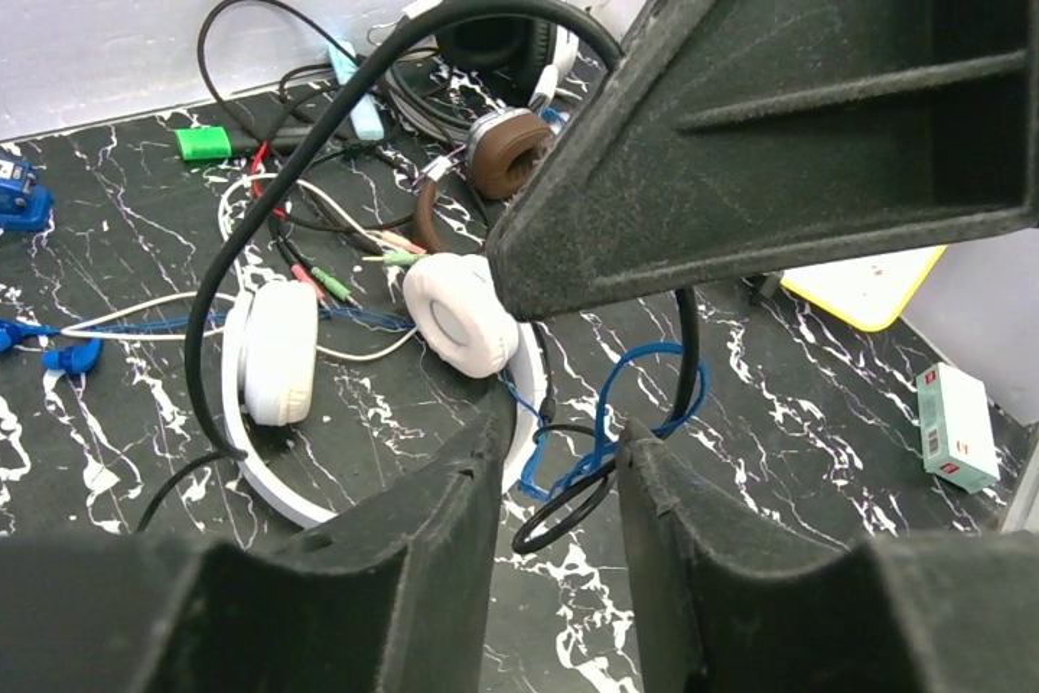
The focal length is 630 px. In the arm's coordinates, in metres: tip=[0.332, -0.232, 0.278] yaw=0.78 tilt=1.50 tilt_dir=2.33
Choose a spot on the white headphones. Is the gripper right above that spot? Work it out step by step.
White headphones: at (469, 328)
Spot straight below the gripper: (557, 426)
Offset right in the picture ≈ 0.011 m, after correcting for the viewing angle (in raw pixels, the point is left of the landing spot)
Offset up in the picture ≈ 0.178 m
Picture right, in the arm's axes = (cos(yaw), sin(yaw)) = (cos(0.78), sin(0.78)) = (0.711, 0.703)
Picture up, in the arm's axes = (-sin(yaw), cos(yaw)) = (-0.703, 0.711)
Move = offset right · picture right + offset up · picture up = 0.011 · (0.711, 0.703) + 0.178 · (-0.703, 0.711) = (-0.117, 0.134) m
Goal = tip + move = (0.332, -0.232) + (-0.117, 0.134) = (0.215, -0.098) m
Distance to move = √((-0.117)² + 0.134²) = 0.178 m
Lined up (within 0.02 m)? 0.178 ≥ 0.02, so no
